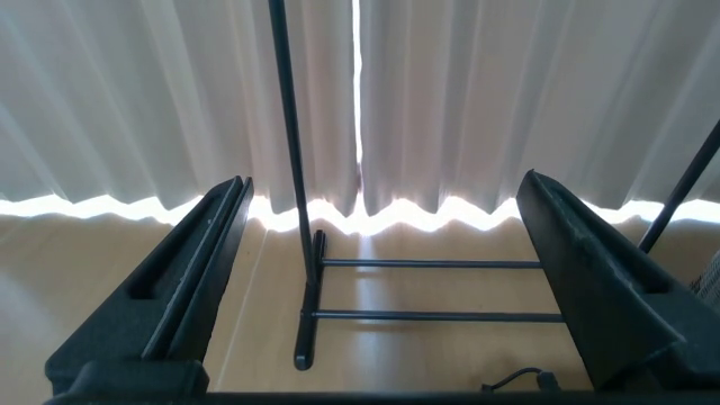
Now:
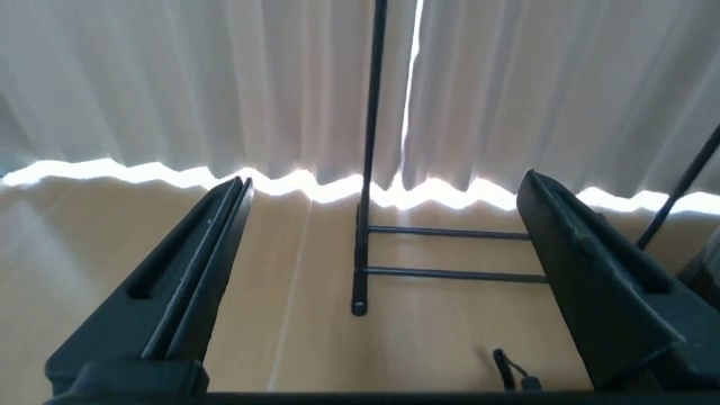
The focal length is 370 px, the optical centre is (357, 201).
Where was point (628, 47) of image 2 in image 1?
[604, 45]
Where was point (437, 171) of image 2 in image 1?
[402, 191]
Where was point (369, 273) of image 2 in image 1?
[319, 318]
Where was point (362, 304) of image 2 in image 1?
[304, 358]
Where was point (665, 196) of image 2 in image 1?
[659, 205]
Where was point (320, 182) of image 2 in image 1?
[275, 210]
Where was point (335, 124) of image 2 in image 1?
[284, 147]
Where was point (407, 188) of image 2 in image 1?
[370, 213]
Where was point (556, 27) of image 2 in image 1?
[517, 27]
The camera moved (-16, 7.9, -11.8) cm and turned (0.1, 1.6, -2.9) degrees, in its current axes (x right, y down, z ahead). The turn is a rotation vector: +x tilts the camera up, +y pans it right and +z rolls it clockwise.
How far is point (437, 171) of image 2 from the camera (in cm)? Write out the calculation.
Same point in image 1: (402, 191)
Lens distortion: small
With the camera's turn undone = (402, 191) rotated by (-0.1, -1.6, 2.9) degrees = (392, 194)
Shift in x = 392 - 437 = -45 px
Pixels from centre = 392 - 357 = 35 px
Depth = (focal length * move right - pixels from centre * move ahead) / shift = (370 * (-16) - 35 * (-11.8)) / (-45) = (-5920 - (-413)) / (-45) = -5507 / (-45) = 122.4 cm
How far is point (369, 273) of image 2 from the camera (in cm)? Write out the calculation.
Same point in image 1: (319, 318)
Lens distortion: small
With the camera's turn undone = (319, 318) rotated by (-0.1, -1.6, 2.9) degrees = (303, 317)
Shift in x = 303 - 369 = -66 px
Pixels from centre = 303 - 357 = -54 px
Depth = (focal length * move right - pixels from centre * move ahead) / shift = (370 * (-16) - (-54) * (-11.8)) / (-66) = (-5920 - 637.2) / (-66) = -6557.2 / (-66) = 99.4 cm
